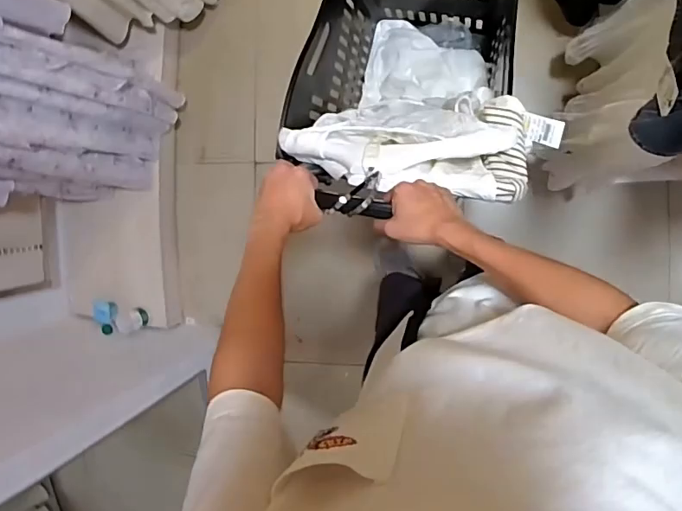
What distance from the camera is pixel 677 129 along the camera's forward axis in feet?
1.624

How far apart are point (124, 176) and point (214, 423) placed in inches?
46.30

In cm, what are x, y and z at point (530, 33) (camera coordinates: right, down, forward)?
(53.1, -61.5, 133.2)

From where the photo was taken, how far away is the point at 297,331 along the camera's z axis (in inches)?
60.14

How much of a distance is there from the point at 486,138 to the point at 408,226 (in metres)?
0.224

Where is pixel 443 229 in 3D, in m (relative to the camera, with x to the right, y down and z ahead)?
(0.110, -0.027, 0.569)

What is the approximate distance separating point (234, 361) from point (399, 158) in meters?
0.392

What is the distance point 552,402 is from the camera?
0.302 m

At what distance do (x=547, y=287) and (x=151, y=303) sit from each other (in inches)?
51.65

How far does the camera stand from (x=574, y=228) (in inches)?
52.39

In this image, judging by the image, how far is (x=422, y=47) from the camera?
3.918 feet

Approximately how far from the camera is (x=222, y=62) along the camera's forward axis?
4.928ft

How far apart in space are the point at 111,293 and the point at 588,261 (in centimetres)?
141.0

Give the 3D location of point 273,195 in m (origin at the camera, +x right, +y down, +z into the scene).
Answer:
(-0.081, -0.071, 0.638)

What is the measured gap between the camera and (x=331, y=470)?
328 mm

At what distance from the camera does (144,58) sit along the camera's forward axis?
1.423 meters

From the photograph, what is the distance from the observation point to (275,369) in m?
0.469
